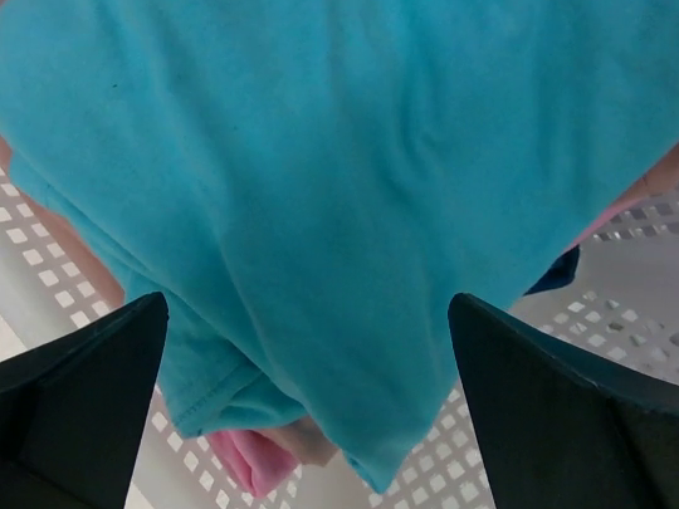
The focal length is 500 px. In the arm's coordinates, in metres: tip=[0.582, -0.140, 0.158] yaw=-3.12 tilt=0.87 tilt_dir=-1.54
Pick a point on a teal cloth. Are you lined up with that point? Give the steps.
Teal cloth: pixel (311, 137)
Where the gripper would land if lowered vertically: (308, 296)
Gap right in the picture ≈ 0.001 m
Gap up in the picture ≈ 0.054 m
Picture right, in the arm's axes = (cos(yaw), sin(yaw)) = (cos(-3.12), sin(-3.12)) = (-1.000, -0.022)
Picture up, in the arm's axes = (-sin(yaw), cos(yaw)) = (0.022, -1.000)
Move = gap right * picture right + gap up * picture up = 0.001 * (-1.000, -0.022) + 0.054 * (0.022, -1.000) = (0.000, -0.054) m
Goal = tip + move = (0.582, -0.140) + (0.000, -0.054) = (0.582, -0.194) m
Distance to move = sqrt(0.000^2 + (-0.054)^2) = 0.054 m
Lined up (within 0.02 m)? 0.054 >= 0.02, so no
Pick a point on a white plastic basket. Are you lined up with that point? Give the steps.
White plastic basket: pixel (633, 309)
Where the gripper would land if lowered vertically: (308, 296)
Gap right in the picture ≈ 0.159 m
Gap up in the picture ≈ -0.013 m
Picture right, in the arm's axes = (cos(yaw), sin(yaw)) = (cos(-3.12), sin(-3.12)) = (-1.000, -0.022)
Picture up, in the arm's axes = (-sin(yaw), cos(yaw)) = (0.022, -1.000)
Move = gap right * picture right + gap up * picture up = 0.159 * (-1.000, -0.022) + (-0.013) * (0.022, -1.000) = (-0.159, 0.010) m
Goal = tip + move = (0.582, -0.140) + (-0.159, 0.010) = (0.423, -0.130) m
Distance to move = sqrt((-0.159)^2 + 0.010^2) = 0.159 m
Lined up (within 0.02 m)? 0.159 >= 0.02, so no
